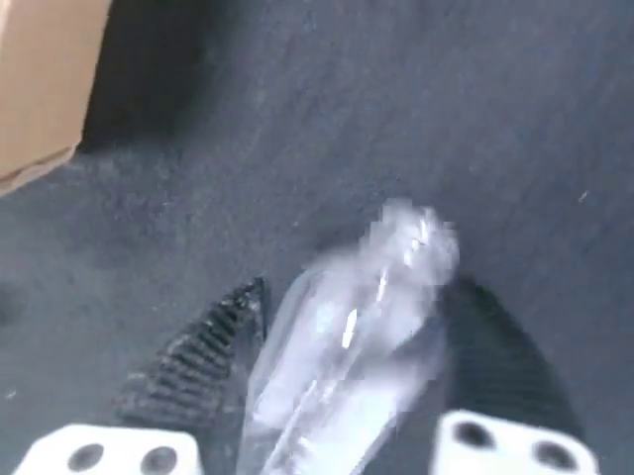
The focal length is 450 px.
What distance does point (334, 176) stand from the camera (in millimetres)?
136

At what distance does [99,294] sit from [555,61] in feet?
0.509

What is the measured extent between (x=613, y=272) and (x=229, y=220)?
126 mm

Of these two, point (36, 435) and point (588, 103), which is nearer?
point (588, 103)

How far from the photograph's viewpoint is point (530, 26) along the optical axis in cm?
12.2

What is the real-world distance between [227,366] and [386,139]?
78mm

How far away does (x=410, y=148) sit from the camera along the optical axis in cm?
13.4

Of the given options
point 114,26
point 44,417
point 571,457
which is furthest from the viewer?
point 44,417

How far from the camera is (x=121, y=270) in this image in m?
0.146

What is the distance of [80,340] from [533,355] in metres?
0.140

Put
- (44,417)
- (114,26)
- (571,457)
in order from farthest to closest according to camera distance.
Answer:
(44,417)
(114,26)
(571,457)

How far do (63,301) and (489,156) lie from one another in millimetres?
143

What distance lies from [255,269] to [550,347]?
0.106m

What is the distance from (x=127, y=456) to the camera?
0.073 meters

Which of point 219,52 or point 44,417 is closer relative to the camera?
point 219,52

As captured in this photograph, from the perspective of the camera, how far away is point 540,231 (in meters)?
0.143

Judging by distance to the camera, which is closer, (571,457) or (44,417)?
(571,457)

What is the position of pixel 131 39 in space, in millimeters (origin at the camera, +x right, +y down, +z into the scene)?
(-48, -52, 121)

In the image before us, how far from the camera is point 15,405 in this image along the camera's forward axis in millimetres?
165

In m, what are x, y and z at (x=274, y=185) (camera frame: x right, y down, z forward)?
(-0.011, -0.015, 0.137)

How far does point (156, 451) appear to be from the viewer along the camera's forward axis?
7.5 centimetres

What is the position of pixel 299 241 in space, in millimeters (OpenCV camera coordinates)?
(-3, 2, 143)

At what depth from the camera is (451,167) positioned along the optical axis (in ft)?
0.446
